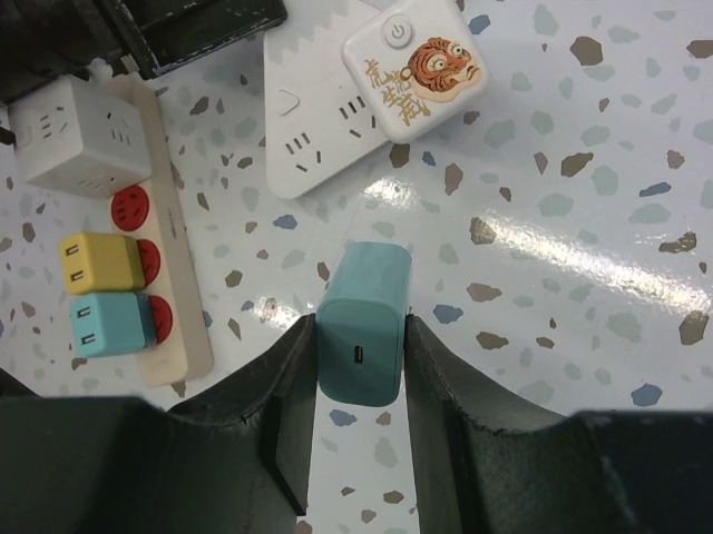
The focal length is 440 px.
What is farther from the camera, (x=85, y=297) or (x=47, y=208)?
(x=47, y=208)

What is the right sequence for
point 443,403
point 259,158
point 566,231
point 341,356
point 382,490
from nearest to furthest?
point 443,403 → point 341,356 → point 566,231 → point 382,490 → point 259,158

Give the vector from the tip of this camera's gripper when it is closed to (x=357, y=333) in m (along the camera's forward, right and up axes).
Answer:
(-0.018, -0.001, 0.000)

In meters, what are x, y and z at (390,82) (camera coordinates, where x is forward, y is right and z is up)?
(0.204, 0.012, 0.089)

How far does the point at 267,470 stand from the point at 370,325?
6.0 centimetres

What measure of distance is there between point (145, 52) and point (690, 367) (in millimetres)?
348

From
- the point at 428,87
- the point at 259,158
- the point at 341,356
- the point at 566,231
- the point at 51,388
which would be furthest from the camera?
the point at 51,388

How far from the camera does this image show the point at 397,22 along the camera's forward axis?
0.652ft

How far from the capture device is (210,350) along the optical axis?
338mm

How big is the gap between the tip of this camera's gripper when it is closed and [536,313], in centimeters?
16.0

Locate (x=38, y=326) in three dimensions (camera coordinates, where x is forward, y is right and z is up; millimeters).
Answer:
(402, -303, -49)

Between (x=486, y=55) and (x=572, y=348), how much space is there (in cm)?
19.6

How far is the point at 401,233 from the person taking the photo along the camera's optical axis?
298 millimetres

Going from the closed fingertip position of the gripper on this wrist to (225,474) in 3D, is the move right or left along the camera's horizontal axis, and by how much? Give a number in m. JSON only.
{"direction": "left", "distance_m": 0.017}

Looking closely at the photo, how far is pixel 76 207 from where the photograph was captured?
1.297ft

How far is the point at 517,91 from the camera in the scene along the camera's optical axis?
0.916ft

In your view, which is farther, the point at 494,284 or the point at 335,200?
the point at 335,200

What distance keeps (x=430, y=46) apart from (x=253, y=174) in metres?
0.183

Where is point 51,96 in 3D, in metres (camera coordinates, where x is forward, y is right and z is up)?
(0.282, -0.204, 0.116)

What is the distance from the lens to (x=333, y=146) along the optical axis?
27.8 cm

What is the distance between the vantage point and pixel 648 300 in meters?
0.249

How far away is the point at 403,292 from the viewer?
0.140 metres

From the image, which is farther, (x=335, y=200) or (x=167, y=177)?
(x=167, y=177)

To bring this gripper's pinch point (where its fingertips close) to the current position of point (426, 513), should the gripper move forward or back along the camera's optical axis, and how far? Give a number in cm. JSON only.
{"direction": "back", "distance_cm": 5.6}

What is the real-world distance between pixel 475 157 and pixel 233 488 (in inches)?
10.40

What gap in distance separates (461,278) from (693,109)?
0.163 metres

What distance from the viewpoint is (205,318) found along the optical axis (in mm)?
344
